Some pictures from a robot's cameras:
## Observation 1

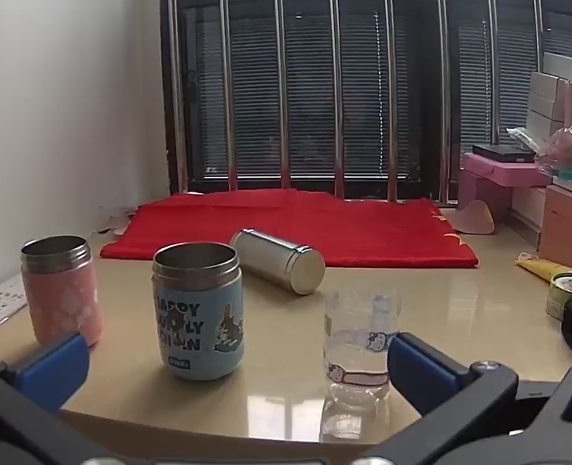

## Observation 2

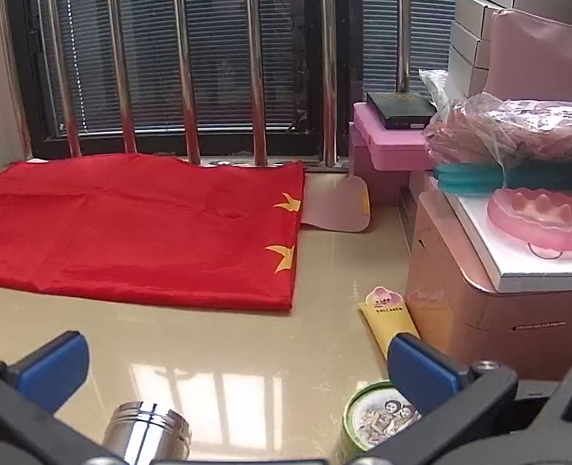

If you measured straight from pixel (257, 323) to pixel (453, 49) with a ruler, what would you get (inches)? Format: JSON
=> {"value_in": 21.5}
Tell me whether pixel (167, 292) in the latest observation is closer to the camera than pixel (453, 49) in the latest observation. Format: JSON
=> {"value": true}
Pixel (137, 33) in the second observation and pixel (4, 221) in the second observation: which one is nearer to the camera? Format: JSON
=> {"value": "pixel (4, 221) in the second observation"}
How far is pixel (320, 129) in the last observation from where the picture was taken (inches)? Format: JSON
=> {"value_in": 35.1}
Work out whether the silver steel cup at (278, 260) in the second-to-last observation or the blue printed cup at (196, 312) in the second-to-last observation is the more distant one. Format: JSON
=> {"value": "silver steel cup"}
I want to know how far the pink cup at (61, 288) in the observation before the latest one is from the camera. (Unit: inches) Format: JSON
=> {"value_in": 16.6}
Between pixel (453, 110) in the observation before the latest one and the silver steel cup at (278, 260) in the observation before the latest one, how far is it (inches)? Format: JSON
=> {"value_in": 29.6}
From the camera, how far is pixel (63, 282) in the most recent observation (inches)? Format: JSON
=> {"value_in": 20.5}
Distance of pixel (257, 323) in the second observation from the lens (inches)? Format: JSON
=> {"value_in": 18.7}
